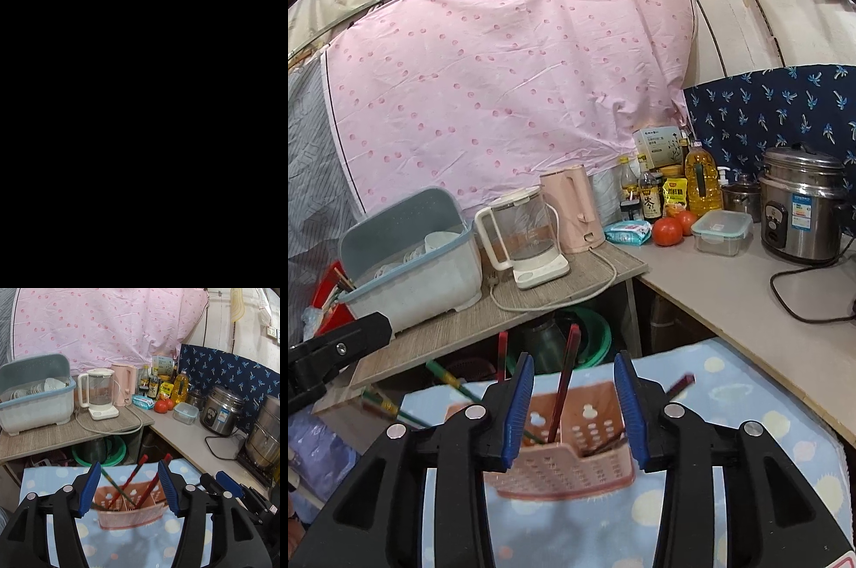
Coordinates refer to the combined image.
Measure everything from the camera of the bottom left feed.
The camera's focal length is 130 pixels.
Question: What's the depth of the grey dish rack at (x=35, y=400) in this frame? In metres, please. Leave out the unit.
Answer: 0.383

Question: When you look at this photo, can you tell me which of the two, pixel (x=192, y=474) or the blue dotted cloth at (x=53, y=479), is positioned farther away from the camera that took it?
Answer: pixel (x=192, y=474)

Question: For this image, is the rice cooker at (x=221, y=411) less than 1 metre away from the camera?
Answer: yes

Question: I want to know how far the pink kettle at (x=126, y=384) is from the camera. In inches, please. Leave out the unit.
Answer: 27.8

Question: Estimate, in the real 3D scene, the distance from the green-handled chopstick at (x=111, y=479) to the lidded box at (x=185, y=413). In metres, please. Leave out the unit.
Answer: 0.643

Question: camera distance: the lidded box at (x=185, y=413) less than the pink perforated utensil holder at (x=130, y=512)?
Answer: no

